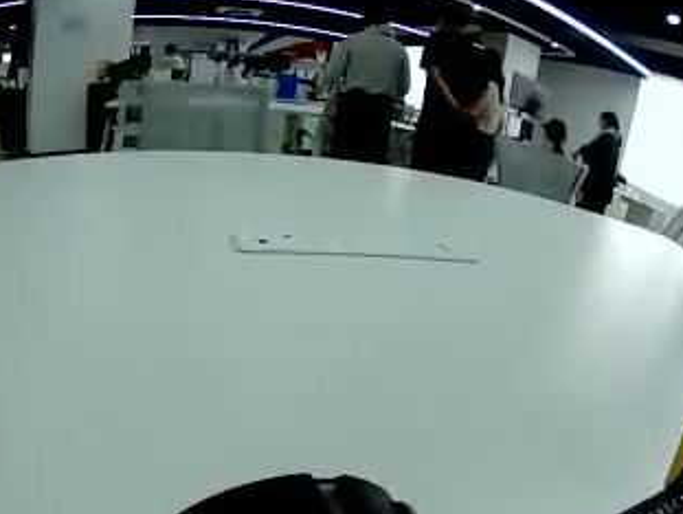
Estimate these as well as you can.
The table near (286, 348) and pixel (354, 244) are 235 mm apart.
Measured point to point, pixel (402, 414) and pixel (209, 154) are 793 mm apart.
The z-distance from the camera to the table near (286, 348) is 300 mm.
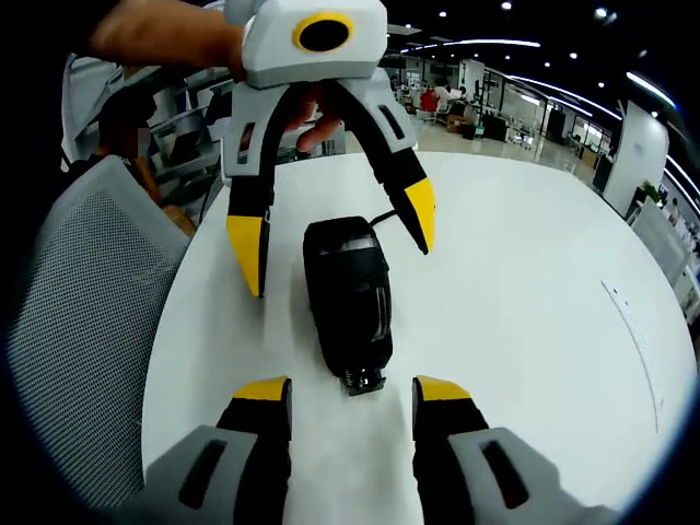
The tape measure near (348, 296) and pixel (258, 336) are 103 mm apart.
Measured point to point, pixel (267, 290) and pixel (477, 306) are 190 mm apart.
The z-distance from the camera to the tape measure near (348, 296) is 111 mm.
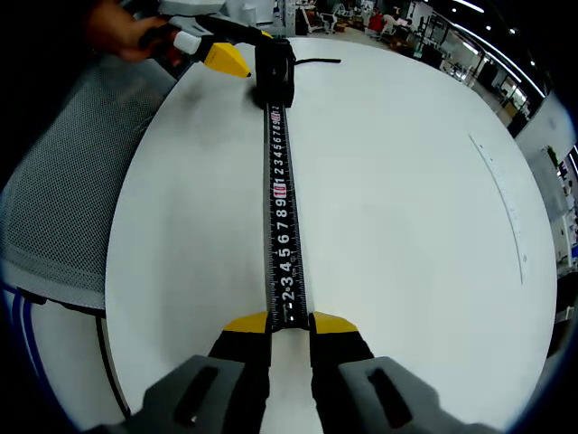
The blade near (282, 208) and pixel (308, 181) are 41 mm apart.
Measured point to point, pixel (453, 257) and pixel (403, 217) are 73 mm apart.
The z-distance from the camera to pixel (403, 217) is 150 mm.
